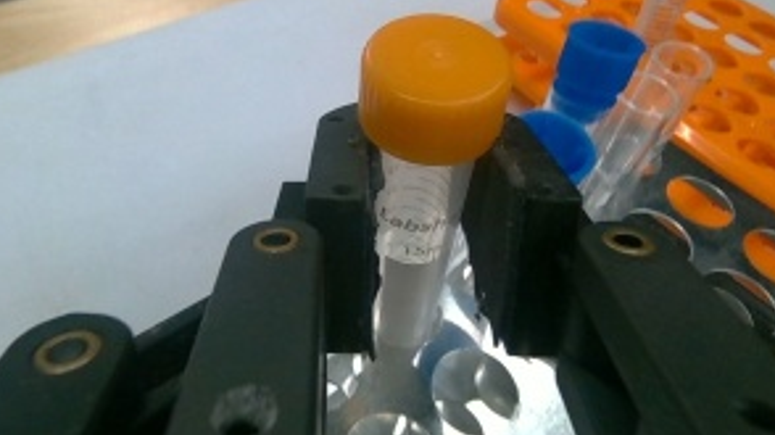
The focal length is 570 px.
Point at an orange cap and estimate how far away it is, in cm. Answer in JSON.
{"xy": [433, 88], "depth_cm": 8.2}
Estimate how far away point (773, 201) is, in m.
0.201
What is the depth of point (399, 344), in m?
0.113
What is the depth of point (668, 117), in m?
0.128
